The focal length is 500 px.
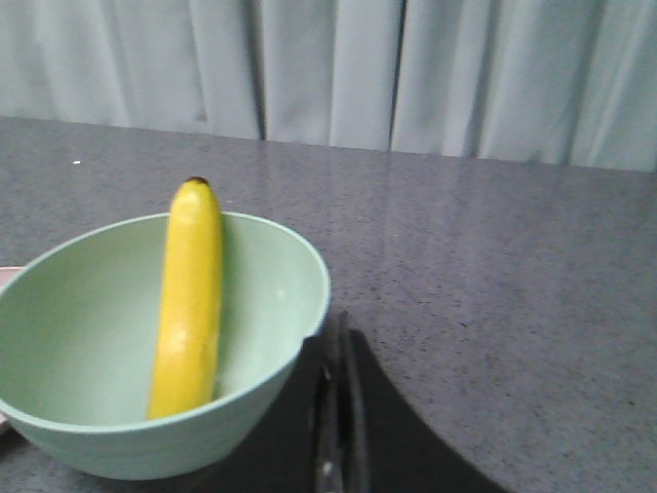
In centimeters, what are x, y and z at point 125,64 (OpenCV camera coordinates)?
(-29.8, -25.4, 76.1)

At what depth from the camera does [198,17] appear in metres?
0.691

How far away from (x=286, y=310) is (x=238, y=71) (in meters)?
0.469

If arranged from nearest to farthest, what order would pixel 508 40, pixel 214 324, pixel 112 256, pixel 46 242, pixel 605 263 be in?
pixel 214 324, pixel 112 256, pixel 605 263, pixel 46 242, pixel 508 40

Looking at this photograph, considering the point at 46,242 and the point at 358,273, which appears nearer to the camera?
the point at 358,273

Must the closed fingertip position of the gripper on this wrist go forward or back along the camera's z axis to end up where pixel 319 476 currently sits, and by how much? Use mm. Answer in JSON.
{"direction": "back", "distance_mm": 53}

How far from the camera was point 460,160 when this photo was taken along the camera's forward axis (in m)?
0.704

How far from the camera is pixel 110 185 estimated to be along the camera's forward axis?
25.43 inches

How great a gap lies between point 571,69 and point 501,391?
45.0 cm

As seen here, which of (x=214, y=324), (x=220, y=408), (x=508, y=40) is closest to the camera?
(x=220, y=408)

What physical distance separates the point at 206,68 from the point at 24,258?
1.207ft

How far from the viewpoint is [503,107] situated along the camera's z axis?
66.9cm

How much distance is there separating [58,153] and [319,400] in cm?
76.5

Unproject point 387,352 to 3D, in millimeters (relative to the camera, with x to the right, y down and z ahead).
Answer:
(49, 92, 394)

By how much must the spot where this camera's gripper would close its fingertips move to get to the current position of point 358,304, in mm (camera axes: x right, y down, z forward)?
(27, 30, 328)

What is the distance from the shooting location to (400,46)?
671 mm

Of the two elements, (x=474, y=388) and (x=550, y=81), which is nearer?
(x=474, y=388)

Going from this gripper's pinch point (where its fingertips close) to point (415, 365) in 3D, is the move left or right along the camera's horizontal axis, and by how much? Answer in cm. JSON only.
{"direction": "right", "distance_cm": 6.5}

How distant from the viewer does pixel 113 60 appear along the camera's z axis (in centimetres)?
76.4

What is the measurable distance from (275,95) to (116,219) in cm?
29.4

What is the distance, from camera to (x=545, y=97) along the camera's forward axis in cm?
65.2

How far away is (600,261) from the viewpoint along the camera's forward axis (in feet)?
1.634

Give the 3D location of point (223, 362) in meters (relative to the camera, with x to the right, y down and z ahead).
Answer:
(-0.074, 0.093, 0.370)

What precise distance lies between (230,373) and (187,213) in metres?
0.118

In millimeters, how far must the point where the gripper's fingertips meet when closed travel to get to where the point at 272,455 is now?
49

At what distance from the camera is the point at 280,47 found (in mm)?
696

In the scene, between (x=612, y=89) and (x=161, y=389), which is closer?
(x=161, y=389)
